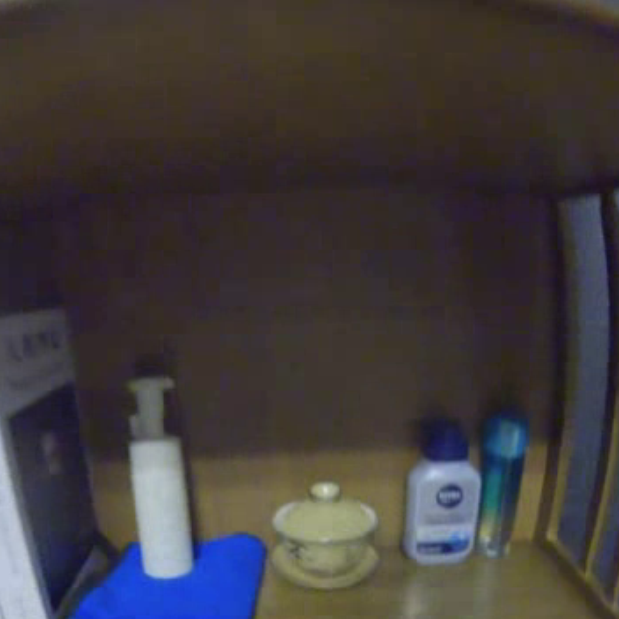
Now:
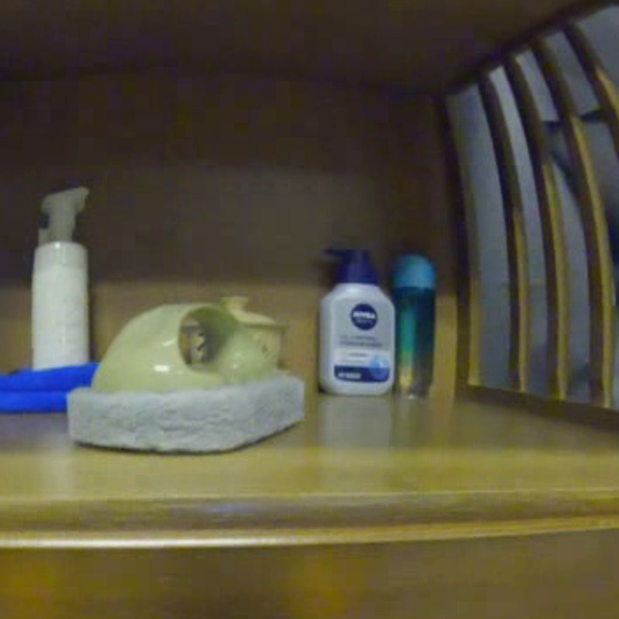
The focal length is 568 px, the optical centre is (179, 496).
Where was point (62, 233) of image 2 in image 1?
[153, 424]
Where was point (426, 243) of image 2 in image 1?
[523, 386]
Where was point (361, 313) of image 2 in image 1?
[447, 494]
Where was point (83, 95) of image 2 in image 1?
[139, 231]
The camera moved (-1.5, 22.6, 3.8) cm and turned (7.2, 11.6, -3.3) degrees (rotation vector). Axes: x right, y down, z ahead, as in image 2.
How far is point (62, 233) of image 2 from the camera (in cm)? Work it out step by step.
Same point in image 1: (153, 424)
Lens distortion: too large to triangulate
Depth: about 40.6 cm
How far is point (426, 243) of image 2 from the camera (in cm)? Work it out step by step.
Same point in image 1: (523, 386)
Lens distortion: too large to triangulate
Depth: about 43.2 cm
